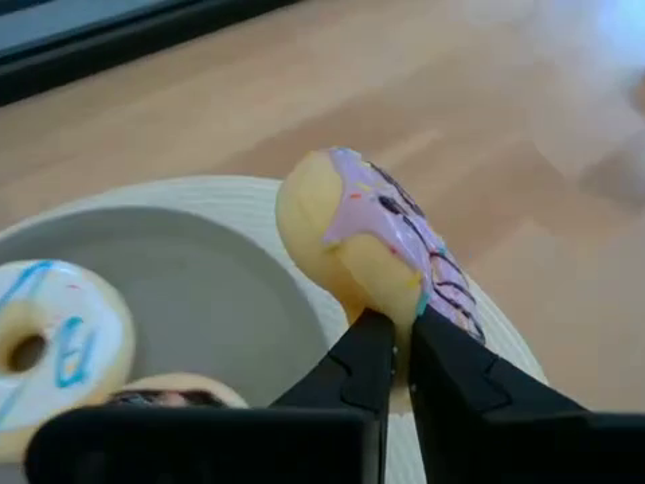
Do you think the spot at x=567, y=229 or the spot at x=417, y=455 is closer to the camera? Answer: The spot at x=417, y=455
What depth does the camera see the spot at x=504, y=34 at (inches)? Answer: 14.9 inches
I'd like to know which is nearer the camera: the spot at x=58, y=301 or the spot at x=242, y=331. Answer: The spot at x=58, y=301
